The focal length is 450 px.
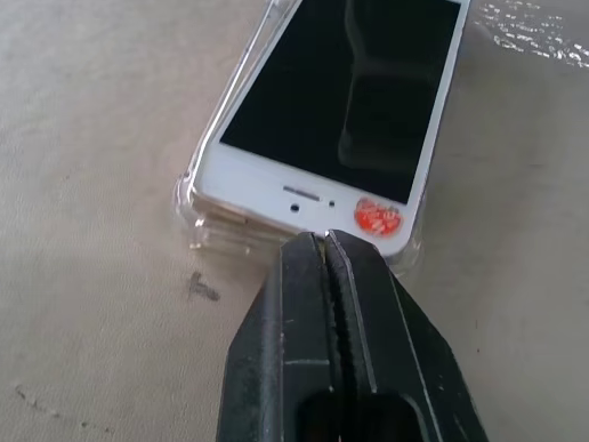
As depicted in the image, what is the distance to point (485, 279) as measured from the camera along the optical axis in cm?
11.9

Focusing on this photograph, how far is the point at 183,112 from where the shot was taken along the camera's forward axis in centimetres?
13.4

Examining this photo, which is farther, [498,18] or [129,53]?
[498,18]

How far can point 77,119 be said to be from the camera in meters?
0.125

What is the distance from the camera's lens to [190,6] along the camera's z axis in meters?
0.163

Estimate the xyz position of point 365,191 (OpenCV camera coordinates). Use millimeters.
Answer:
(18, -8, 118)

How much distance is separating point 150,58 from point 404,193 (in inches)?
3.62

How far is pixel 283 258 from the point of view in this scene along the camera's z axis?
0.285ft

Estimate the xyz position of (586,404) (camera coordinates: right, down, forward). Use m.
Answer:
(0.067, 0.043, 0.105)

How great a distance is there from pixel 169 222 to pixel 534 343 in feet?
0.313

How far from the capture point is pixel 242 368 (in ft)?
0.199

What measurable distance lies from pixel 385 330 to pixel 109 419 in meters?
0.059

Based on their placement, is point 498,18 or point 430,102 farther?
point 498,18

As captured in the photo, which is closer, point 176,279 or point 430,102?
point 176,279

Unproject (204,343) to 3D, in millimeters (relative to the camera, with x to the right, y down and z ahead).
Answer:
(-20, 27, 98)

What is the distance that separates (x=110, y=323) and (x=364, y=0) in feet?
0.424

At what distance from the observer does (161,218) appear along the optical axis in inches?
4.45

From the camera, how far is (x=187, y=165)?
0.124 meters

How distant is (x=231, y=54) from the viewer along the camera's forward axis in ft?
0.500

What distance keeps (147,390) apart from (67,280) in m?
0.031

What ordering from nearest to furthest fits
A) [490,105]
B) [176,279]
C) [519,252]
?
[176,279] < [519,252] < [490,105]

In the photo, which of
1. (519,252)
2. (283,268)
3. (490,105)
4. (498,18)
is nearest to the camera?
(283,268)

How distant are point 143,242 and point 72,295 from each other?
20mm
